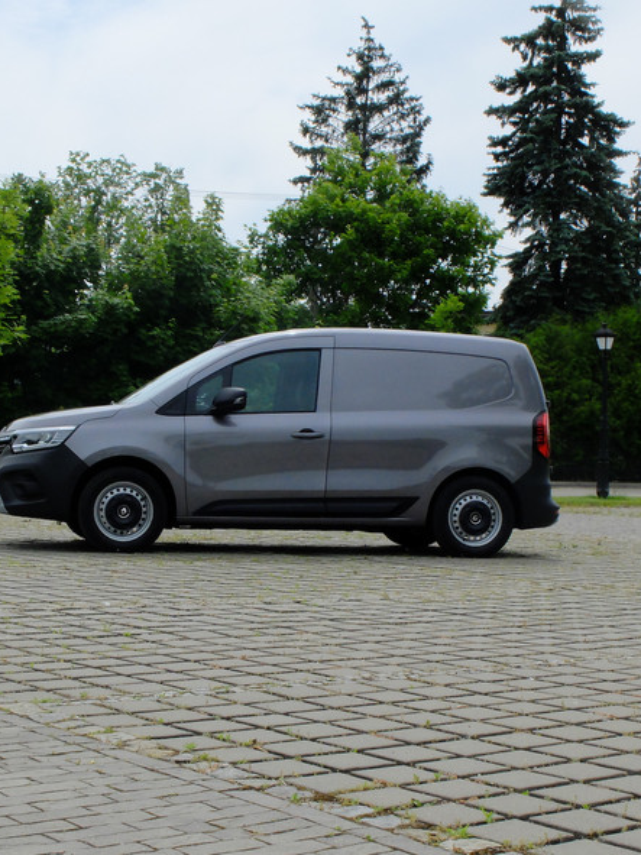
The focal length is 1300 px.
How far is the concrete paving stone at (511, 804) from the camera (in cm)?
394.9
